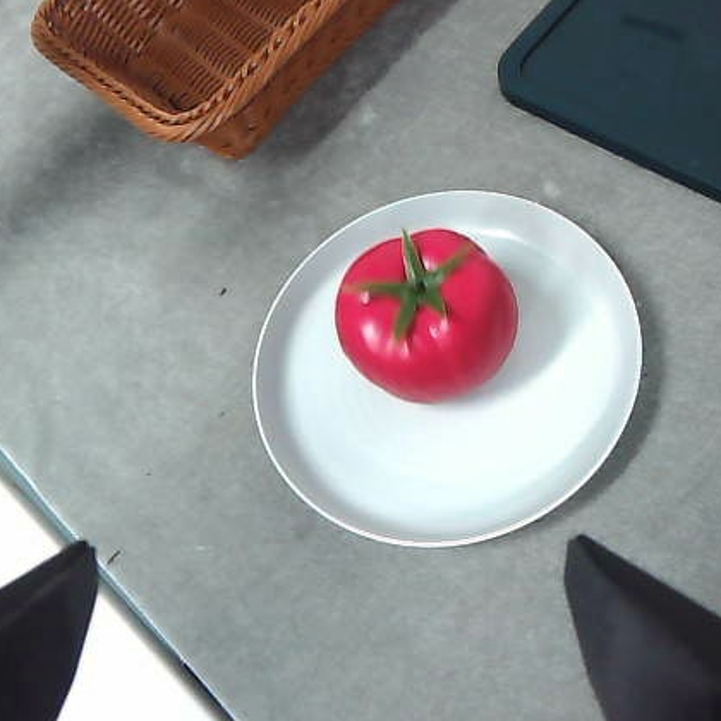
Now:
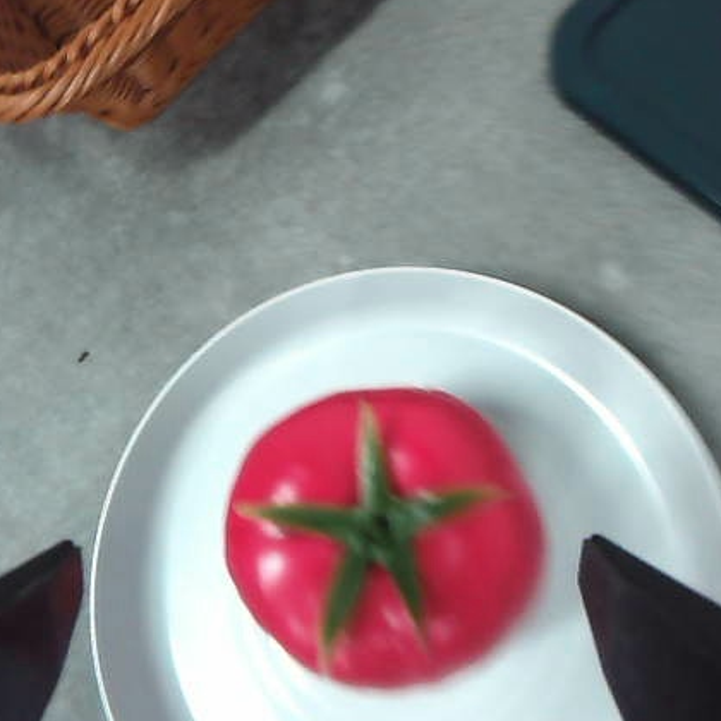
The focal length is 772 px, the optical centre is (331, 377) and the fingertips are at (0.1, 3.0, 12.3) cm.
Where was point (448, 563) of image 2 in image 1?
[459, 296]
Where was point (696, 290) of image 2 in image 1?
[599, 188]
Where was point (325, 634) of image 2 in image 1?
[395, 339]
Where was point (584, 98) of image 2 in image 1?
[523, 96]
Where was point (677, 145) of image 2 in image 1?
[579, 113]
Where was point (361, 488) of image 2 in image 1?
[412, 268]
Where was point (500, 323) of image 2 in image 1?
[485, 218]
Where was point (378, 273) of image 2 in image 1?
[410, 202]
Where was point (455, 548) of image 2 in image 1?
[461, 288]
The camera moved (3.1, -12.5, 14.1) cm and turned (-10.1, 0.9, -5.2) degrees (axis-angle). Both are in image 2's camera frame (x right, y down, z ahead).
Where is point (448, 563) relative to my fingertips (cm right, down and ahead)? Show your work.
Match in image 1: (459, 296)
Lens distortion: small
Without the rotation = (459, 296) rotated by (10.1, -0.9, 5.2) degrees = (464, 167)
Disparity in y = 167 - 563 = -396 px
Pixels from centre = 167 - 377 = -210 px
Depth = (focal length * move down - pixels from centre * move ahead) / disparity = (772 * (-12.5) - (-210) * 14.1) / (-396) = (-9650 - (-2961)) / (-396) = -6689 / (-396) = 16.9 cm
Right of the camera = (x - centre x) * depth / focal length = (448 - 331) * 16.9 / 772 = 2.6 cm
Down from the camera = (y - centre y) * depth / focal length = (563 - 377) * 16.9 / 772 = 4.1 cm
Offset = (right, down, depth) - fingertips = (2.6, 4.1, 16.9) - (0.1, 3.0, 12.3) = (2.5, 1.1, 4.6) cm
Would the fingertips close on that exact spot? no
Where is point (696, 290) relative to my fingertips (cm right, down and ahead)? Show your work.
Match in image 1: (599, 188)
Lens distortion: small
Without the rotation = (599, 188) rotated by (10.1, -0.9, 5.2) degrees = (624, 64)
Disparity in y = 64 - 290 = -226 px
Pixels from centre = 64 - 377 = -313 px
Depth = (focal length * move down - pixels from centre * move ahead) / disparity = (772 * (-12.5) - (-313) * 14.1) / (-226) = (-9650 - (-4413.3)) / (-226) = -5236.7 / (-226) = 23.2 cm
Right of the camera = (x - centre x) * depth / focal length = (696 - 331) * 23.2 / 772 = 11.0 cm
Down from the camera = (y - centre y) * depth / focal length = (290 - 377) * 23.2 / 772 = -2.6 cm
Offset = (right, down, depth) - fingertips = (11.0, -2.6, 23.2) - (0.1, 3.0, 12.3) = (10.9, -5.6, 10.9) cm
Would the fingertips close on that exact spot? no
